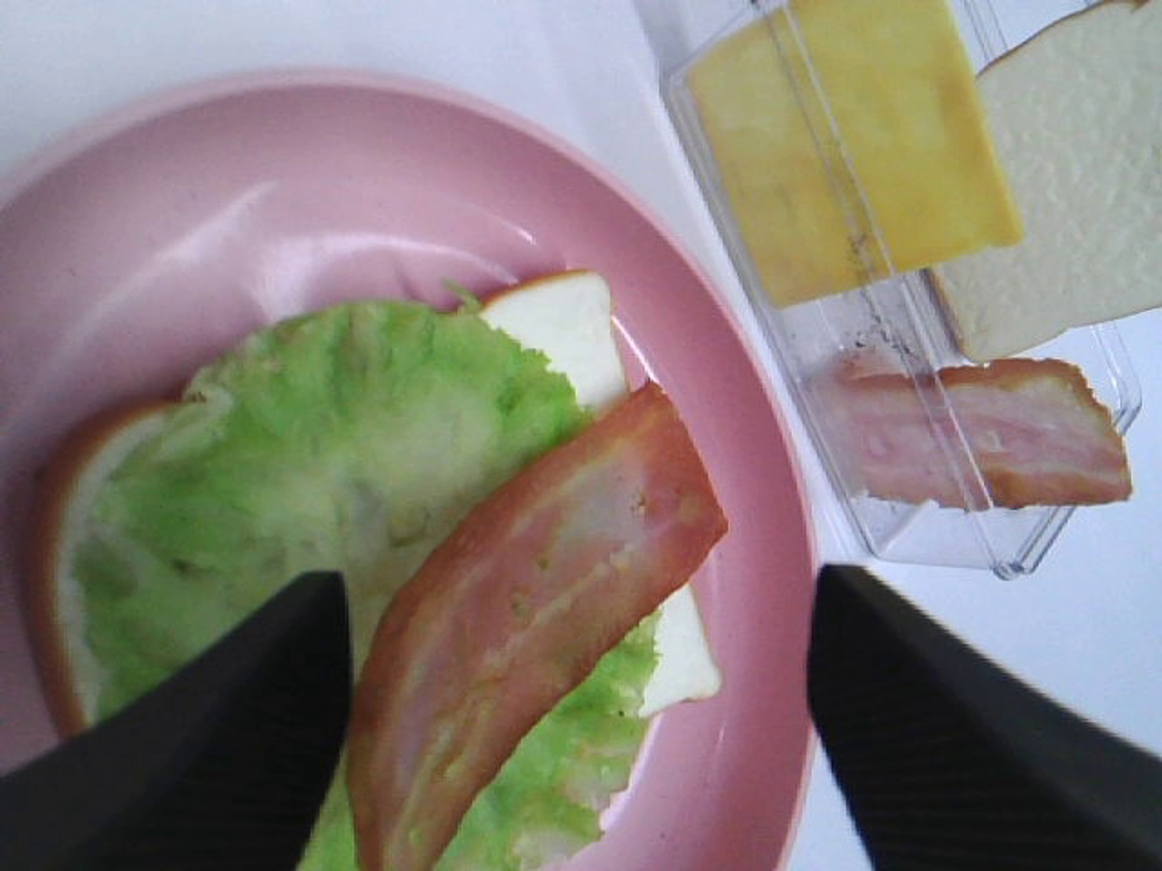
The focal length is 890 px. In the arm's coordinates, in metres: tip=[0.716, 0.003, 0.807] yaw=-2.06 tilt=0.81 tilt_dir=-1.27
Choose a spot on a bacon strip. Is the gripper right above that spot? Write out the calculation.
Bacon strip: at (558, 563)
Going straight down, the gripper lands at: (435, 615)
Gap right in the image ≈ 0.032 m
Gap up in the image ≈ 0.008 m
Image right, in the arm's axes = (cos(yaw), sin(yaw)) = (cos(-2.06), sin(-2.06)) = (-0.470, -0.883)
Image up, in the arm's axes = (-sin(yaw), cos(yaw)) = (0.883, -0.470)
Move = gap right · image right + gap up · image up = 0.032 · (-0.470, -0.883) + 0.008 · (0.883, -0.470) = (-0.008, -0.032) m
Goal = tip + move = (0.716, 0.003) + (-0.008, -0.032) = (0.708, -0.029) m
Distance to move = √((-0.008)² + (-0.032)²) = 0.033 m
Lined up (within 0.02 m)? 0.033 ≥ 0.02, so no
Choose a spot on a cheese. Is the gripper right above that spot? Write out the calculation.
Cheese: at (890, 62)
Going straight down, the gripper lands at: (435, 615)
Gap right in the image ≈ 0.112 m
Gap up in the image ≈ 0.132 m
Image right, in the arm's axes = (cos(yaw), sin(yaw)) = (cos(-2.06), sin(-2.06)) = (-0.470, -0.883)
Image up, in the arm's axes = (-sin(yaw), cos(yaw)) = (0.883, -0.470)
Move = gap right · image right + gap up · image up = 0.112 · (-0.470, -0.883) + 0.132 · (0.883, -0.470) = (0.064, -0.161) m
Goal = tip + move = (0.716, 0.003) + (0.064, -0.161) = (0.780, -0.158) m
Distance to move = √(0.064² + (-0.161)²) = 0.173 m
Lined up (within 0.02 m)? 0.173 ≥ 0.02, so no
